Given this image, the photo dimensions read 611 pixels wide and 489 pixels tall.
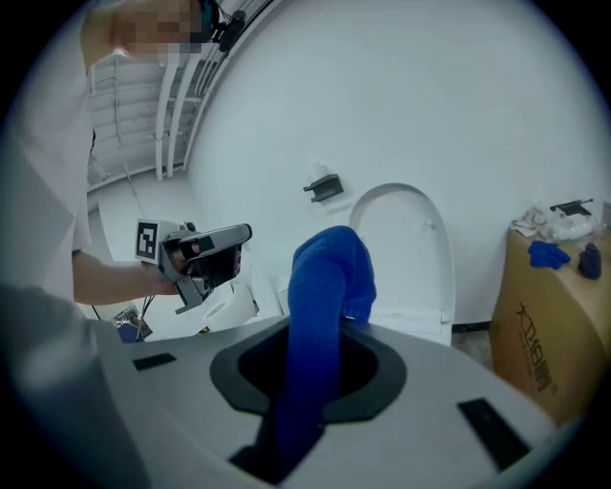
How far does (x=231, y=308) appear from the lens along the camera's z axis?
142.1cm

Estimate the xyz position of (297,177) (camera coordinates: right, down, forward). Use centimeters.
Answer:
(-6.6, -40.2, 80.7)

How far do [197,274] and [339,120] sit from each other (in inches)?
30.91

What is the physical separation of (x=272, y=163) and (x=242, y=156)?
1.244ft

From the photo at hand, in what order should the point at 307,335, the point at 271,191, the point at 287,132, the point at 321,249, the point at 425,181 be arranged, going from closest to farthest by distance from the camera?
the point at 307,335 → the point at 321,249 → the point at 425,181 → the point at 287,132 → the point at 271,191

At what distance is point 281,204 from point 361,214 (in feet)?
2.00

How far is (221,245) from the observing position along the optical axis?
189 mm

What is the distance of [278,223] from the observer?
1056 mm

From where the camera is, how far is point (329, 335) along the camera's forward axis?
0.08m

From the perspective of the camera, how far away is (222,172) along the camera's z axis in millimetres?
1246

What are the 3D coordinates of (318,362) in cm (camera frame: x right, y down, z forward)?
(0.6, 6.7, 6.9)

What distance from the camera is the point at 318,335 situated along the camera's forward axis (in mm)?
74

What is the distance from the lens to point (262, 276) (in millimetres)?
860

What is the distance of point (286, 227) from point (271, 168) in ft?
1.39

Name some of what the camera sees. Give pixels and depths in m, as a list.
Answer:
- cloth [328, 277]: 0.085 m

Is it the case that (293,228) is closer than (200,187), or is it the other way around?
(293,228)

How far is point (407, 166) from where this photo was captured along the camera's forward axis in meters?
0.48

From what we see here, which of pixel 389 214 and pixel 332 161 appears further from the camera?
pixel 332 161
